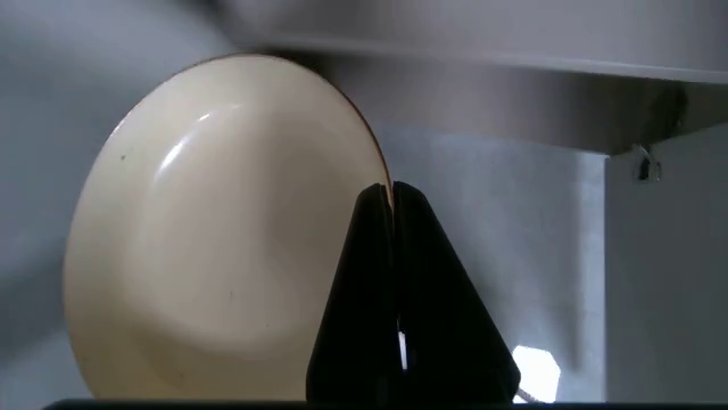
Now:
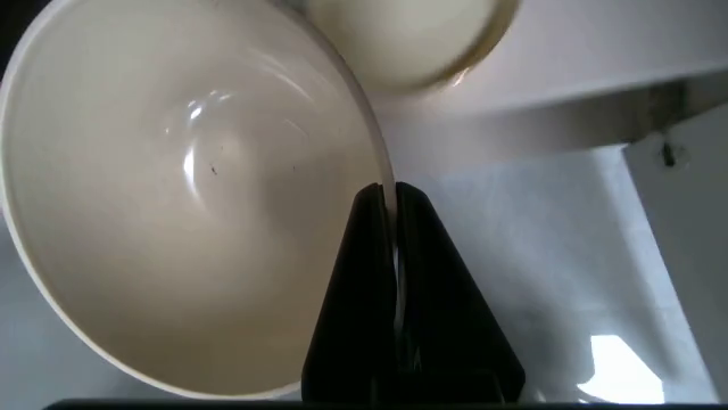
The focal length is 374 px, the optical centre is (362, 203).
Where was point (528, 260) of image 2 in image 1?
[487, 239]
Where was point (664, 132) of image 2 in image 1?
[648, 148]
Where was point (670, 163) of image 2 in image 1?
[644, 177]
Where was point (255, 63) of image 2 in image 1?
out of view
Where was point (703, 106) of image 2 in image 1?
[691, 129]
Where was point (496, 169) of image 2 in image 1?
[485, 147]
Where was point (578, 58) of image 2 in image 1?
[604, 36]
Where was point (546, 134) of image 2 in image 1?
[543, 124]
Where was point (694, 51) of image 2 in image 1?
[707, 59]
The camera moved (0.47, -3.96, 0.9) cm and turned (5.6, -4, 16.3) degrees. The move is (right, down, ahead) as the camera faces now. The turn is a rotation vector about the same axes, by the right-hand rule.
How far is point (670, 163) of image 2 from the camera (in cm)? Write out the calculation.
Match in image 1: (644, 177)
Lens distortion: small
Without the rotation = (644, 177) rotated by (-5.6, 4, -16.3) degrees = (668, 127)
Shift in y = 127 - 163 = -36 px
Pixels from centre = 127 - 203 = -76 px
Depth = (focal length * move down - pixels from centre * move ahead) / shift = (374 * (-3.96) - (-76) * 0.9) / (-36) = (-1481.04 - (-68.4)) / (-36) = -1412.64 / (-36) = 39.2 cm
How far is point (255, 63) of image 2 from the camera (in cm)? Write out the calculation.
Match in image 1: out of view, so can't triangulate
Depth by eye ~ 15.6 cm
